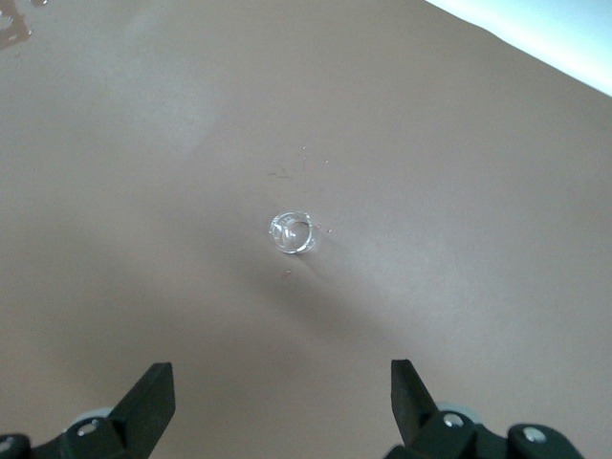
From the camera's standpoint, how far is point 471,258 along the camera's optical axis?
0.437 meters

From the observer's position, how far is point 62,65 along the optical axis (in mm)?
566

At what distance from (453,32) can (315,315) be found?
0.402m

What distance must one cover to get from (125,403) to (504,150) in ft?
1.531

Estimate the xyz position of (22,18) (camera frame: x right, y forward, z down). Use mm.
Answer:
(-456, 588, -340)

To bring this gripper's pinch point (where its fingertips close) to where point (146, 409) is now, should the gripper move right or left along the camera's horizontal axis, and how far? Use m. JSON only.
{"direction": "left", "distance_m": 0.044}

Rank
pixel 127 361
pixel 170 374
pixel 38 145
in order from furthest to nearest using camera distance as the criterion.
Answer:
pixel 38 145 > pixel 127 361 > pixel 170 374

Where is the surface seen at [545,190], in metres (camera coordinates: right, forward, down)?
(0.279, 0.432, -0.047)

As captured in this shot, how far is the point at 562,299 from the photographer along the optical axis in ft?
1.362

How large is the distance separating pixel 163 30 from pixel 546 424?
713 millimetres

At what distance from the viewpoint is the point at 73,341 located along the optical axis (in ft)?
1.673

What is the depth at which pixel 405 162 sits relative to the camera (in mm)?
463

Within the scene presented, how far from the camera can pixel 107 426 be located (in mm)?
105

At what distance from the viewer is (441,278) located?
0.440 m

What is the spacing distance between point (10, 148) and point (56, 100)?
103mm

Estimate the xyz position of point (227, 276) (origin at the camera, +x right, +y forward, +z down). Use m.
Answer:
(-0.106, 0.484, 0.060)

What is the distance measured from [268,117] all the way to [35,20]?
427 millimetres

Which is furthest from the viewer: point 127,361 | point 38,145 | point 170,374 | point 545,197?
point 38,145

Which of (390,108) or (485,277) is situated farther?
(390,108)

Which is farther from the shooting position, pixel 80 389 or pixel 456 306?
pixel 80 389

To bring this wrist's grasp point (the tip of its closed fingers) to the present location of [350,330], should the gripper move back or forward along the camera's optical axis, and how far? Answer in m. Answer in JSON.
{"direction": "forward", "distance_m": 0.287}

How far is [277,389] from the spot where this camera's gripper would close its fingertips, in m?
0.324

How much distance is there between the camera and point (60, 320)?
0.517 metres

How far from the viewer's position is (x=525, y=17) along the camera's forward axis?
44.9cm

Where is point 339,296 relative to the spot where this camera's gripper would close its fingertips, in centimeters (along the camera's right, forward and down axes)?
(5.0, 29.4, 2.2)

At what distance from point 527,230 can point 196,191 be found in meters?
0.419
